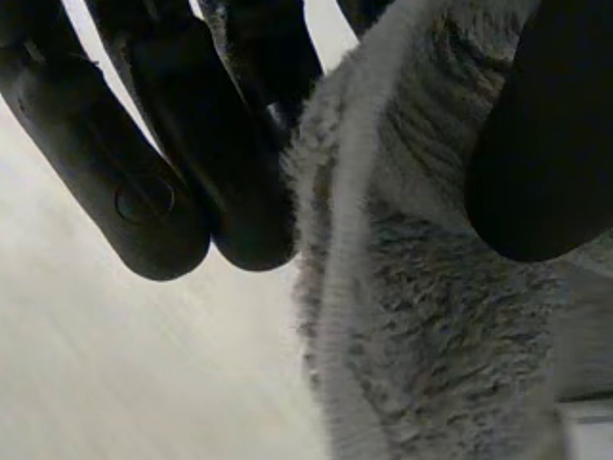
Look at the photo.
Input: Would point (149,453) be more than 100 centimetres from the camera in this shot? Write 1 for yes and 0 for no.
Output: 0
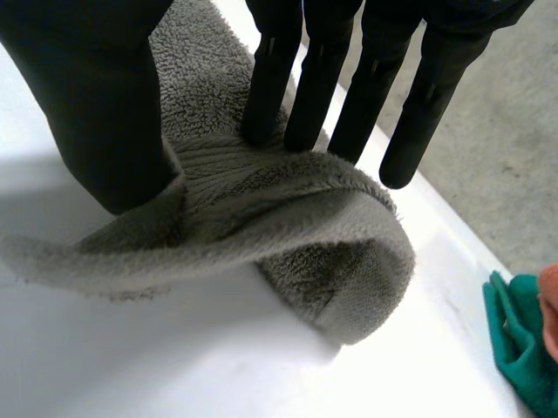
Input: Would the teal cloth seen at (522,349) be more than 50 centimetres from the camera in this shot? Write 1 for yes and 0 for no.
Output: 0
